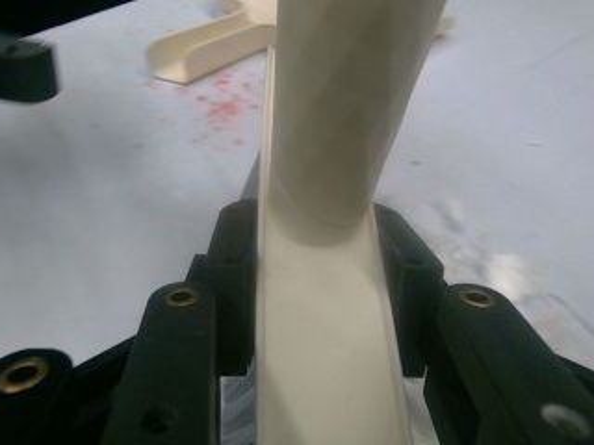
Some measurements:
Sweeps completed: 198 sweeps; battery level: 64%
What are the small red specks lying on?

The red specks are on the pale surface.

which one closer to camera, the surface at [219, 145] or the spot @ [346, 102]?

spot @ [346, 102]

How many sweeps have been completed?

198 sweeps have been completed.

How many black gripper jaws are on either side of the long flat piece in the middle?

Two jaws.

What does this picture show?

A black gripper is around a cream-coloured piece with a thick rounded part, above a pale surface with red and white bits scattered on it.

